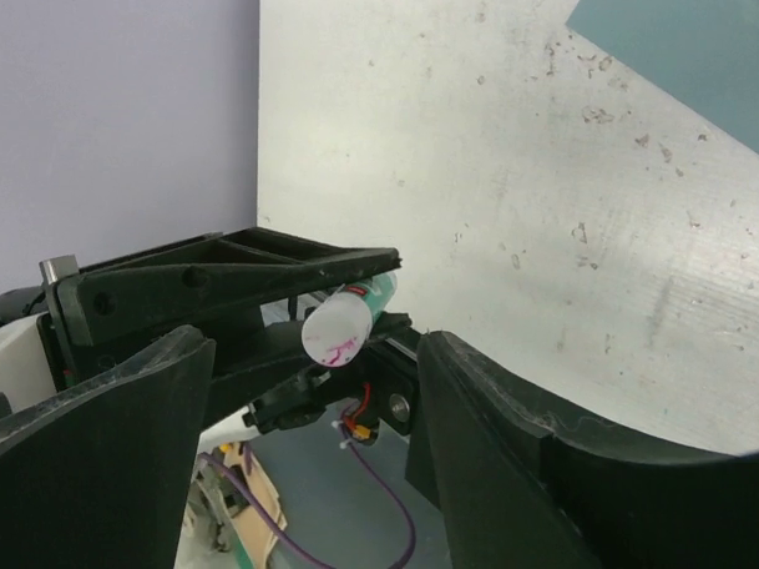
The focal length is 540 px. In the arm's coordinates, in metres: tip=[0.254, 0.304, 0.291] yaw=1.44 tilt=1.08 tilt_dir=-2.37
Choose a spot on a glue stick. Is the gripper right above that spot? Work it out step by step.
Glue stick: pixel (337, 328)
Where the gripper would land: (728, 220)
Offset right in the image ≈ -0.017 m
Offset up in the image ≈ -0.009 m
Image right, in the arm's axes = (cos(yaw), sin(yaw)) = (cos(1.44), sin(1.44)) = (0.130, 0.991)
Image up, in the arm's axes = (-sin(yaw), cos(yaw)) = (-0.991, 0.130)
Move = offset right × image right + offset up × image up = -0.017 × (0.130, 0.991) + (-0.009) × (-0.991, 0.130) = (0.007, -0.018) m
Target = tip + move = (0.254, 0.304) + (0.007, -0.018) = (0.261, 0.286) m
Distance to move = √(0.007² + (-0.018)²) = 0.019 m
Lined up (within 0.02 m)? 0.019 < 0.02, so yes
